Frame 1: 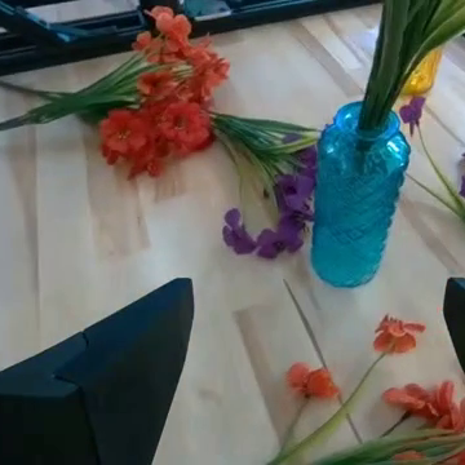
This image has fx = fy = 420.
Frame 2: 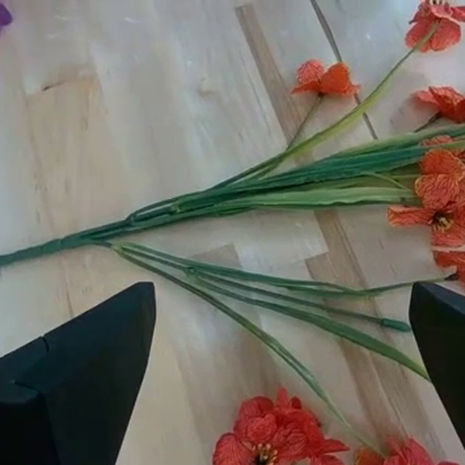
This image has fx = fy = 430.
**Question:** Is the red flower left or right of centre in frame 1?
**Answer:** right

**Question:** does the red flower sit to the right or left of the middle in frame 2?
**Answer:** right

